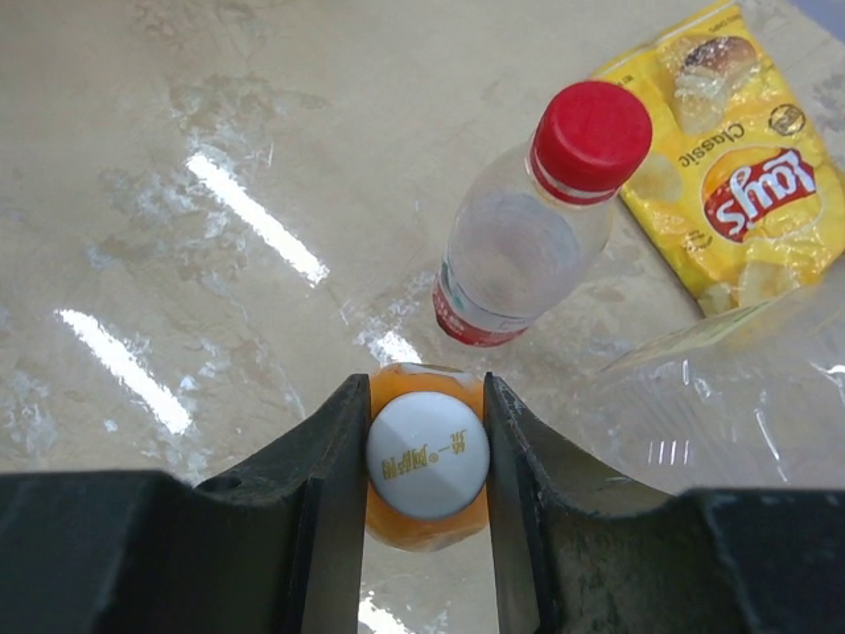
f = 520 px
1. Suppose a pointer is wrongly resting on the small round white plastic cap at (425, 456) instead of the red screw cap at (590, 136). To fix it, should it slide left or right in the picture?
right
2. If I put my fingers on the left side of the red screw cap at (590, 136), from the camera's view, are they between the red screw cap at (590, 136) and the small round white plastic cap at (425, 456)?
yes
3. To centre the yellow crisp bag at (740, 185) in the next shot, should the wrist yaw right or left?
right
